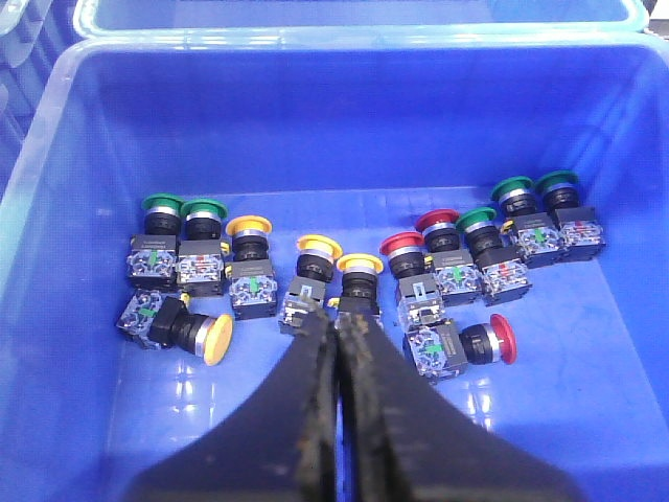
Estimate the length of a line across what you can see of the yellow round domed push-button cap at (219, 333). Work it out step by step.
True size: about 3.8 cm
Edge pixels: (208, 365), (227, 314)
Size in the image = sqrt((227 - 208)^2 + (365 - 314)^2) = 54 px
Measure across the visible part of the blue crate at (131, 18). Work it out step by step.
True size: about 42.2 cm
Edge pixels: (75, 20), (647, 20)
Size in the image = 647 - 75 = 572 px
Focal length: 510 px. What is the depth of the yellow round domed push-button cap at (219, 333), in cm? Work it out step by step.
Depth = focal length * true size / size in the image = 510 * 3.8 / 54 = 35.9 cm
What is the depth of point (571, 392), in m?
0.39
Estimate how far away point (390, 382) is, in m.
0.08
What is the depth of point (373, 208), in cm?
47.4
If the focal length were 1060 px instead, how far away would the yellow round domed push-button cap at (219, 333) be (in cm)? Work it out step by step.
Depth = focal length * true size / size in the image = 1060 * 3.8 / 54 = 74.6 cm
